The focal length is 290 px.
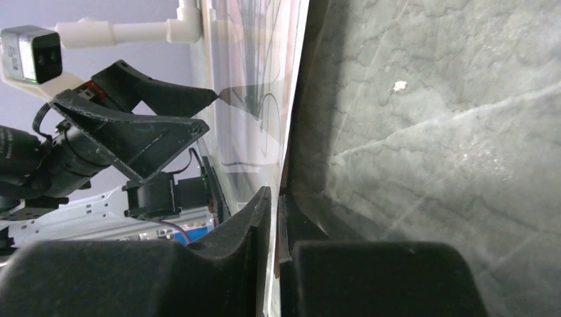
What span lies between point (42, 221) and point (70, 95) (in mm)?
371

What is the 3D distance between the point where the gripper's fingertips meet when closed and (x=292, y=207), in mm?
39

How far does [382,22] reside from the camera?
0.083 m

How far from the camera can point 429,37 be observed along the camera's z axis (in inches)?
2.72

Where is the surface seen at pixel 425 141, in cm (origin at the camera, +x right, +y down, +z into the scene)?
(3.6, -0.4, 7.5)

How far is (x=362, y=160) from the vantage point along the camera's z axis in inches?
3.99

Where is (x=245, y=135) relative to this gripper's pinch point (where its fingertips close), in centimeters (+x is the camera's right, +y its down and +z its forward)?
(-3.1, -3.9, 10.8)

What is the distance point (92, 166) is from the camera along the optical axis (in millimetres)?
308

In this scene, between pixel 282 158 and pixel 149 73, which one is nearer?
pixel 282 158

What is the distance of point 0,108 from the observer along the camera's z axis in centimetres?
62.8

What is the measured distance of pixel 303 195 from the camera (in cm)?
15.5

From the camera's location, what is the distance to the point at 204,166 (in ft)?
1.996

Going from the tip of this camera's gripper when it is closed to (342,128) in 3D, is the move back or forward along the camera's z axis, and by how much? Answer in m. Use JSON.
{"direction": "back", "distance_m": 0.038}

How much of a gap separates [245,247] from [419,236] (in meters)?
0.049

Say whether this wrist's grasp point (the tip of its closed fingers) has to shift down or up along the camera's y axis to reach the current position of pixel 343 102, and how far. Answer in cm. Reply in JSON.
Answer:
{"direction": "up", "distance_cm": 3.9}

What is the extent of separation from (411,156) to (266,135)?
0.123m

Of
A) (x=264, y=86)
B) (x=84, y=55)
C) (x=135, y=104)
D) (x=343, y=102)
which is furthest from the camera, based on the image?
(x=84, y=55)

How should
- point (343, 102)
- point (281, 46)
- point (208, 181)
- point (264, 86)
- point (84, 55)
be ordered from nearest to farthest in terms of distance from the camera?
1. point (343, 102)
2. point (281, 46)
3. point (264, 86)
4. point (208, 181)
5. point (84, 55)

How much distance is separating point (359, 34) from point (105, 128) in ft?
0.798

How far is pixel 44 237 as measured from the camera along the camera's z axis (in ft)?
1.571

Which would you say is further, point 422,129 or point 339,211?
point 339,211

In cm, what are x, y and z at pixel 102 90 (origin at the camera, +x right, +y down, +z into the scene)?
(-19.3, -7.0, 30.1)

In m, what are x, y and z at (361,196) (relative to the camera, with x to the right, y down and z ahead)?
(0.028, 0.014, 0.105)

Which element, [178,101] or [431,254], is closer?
[431,254]

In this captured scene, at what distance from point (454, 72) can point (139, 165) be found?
271 mm

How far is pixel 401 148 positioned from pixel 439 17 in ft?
0.113

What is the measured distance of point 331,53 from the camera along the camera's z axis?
0.110m
